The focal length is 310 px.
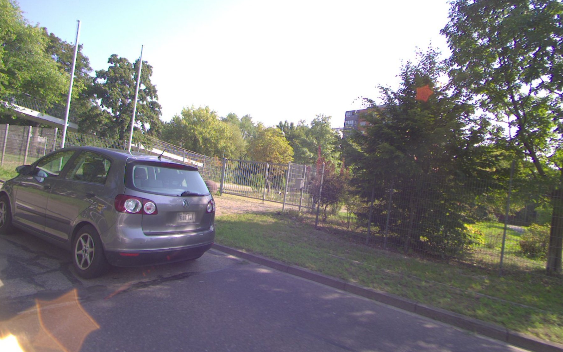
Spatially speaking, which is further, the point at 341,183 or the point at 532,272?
the point at 341,183

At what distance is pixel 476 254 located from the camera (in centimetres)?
931

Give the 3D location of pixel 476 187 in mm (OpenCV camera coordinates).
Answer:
(4973, 286, 7789)

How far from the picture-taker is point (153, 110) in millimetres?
37186

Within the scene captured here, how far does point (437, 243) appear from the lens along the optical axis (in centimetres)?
796

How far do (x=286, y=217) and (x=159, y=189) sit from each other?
802 cm

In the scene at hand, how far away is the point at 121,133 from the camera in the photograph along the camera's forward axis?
34.9m

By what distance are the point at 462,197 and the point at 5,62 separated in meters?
30.7

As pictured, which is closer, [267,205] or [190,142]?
[267,205]

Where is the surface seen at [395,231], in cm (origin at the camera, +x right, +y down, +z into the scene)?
(322, 151, 865)

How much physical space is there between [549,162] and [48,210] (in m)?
12.9

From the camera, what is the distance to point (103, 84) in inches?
1238

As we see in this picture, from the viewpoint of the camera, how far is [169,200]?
354cm

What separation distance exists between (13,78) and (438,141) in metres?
27.4

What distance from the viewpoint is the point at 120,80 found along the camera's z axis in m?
34.1

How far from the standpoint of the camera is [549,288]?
6142 mm

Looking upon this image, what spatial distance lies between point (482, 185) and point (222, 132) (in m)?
48.1

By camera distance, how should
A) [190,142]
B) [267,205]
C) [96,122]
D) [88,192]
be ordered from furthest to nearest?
[190,142]
[96,122]
[267,205]
[88,192]

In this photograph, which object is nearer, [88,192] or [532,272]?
[88,192]

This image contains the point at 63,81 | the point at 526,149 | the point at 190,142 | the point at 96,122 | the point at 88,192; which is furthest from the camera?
the point at 190,142

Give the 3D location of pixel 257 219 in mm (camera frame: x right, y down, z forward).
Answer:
(-760, 1364, 10073)

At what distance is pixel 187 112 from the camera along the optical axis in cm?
5162

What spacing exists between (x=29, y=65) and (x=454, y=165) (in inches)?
1096
